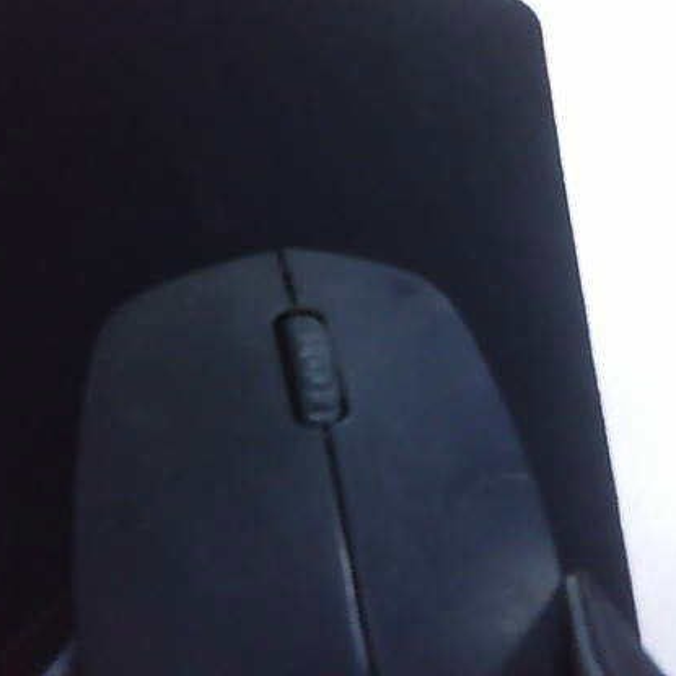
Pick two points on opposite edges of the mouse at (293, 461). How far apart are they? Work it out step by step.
True size ≈ 5.7 cm
Opposite edges: (79, 461), (526, 461)
Apparent size = 526 - 79 = 447 px
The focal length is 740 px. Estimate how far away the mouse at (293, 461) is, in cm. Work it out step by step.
Distance = focal length · true size / apparent size = 740 · 5.7 / 447 = 9.4 cm
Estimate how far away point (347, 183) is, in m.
0.158
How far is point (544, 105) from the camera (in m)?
0.202
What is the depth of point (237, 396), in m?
0.093
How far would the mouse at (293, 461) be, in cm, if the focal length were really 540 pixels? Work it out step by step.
Distance = focal length · true size / apparent size = 540 · 5.7 / 447 = 6.9 cm
